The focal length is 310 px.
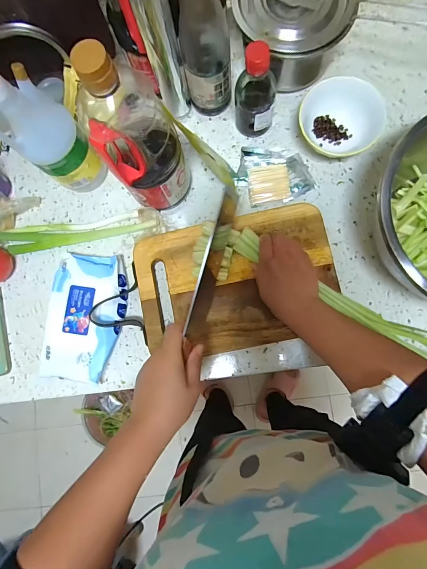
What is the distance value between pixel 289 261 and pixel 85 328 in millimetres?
321

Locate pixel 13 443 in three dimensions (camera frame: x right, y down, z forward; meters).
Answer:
(-1.070, 0.852, 1.642)

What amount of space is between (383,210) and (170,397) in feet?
1.084

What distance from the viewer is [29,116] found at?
0.389 metres

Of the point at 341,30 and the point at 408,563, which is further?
the point at 341,30

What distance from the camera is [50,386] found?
498 mm

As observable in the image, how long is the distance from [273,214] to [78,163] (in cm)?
30.2

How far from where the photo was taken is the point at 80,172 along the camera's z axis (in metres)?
0.466

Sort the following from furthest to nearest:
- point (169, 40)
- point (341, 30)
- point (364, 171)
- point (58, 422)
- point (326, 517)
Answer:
point (58, 422)
point (364, 171)
point (341, 30)
point (169, 40)
point (326, 517)

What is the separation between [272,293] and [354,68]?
1.397 ft

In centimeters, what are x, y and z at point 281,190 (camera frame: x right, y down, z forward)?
(11.0, -15.3, 50.1)

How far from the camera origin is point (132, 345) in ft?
1.629

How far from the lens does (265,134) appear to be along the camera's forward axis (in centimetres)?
51.7

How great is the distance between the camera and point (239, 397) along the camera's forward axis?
1223mm

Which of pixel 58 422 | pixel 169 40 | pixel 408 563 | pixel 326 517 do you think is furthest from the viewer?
pixel 58 422

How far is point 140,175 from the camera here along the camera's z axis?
414 millimetres

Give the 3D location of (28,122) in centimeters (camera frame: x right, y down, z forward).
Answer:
(-23.5, -20.5, 39.0)

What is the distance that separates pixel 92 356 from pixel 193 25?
1.673 ft

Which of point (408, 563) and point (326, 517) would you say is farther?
point (326, 517)

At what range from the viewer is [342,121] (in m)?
0.491

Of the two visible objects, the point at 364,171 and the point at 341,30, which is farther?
the point at 364,171

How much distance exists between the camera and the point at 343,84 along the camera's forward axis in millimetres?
460

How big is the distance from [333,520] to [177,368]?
191 millimetres
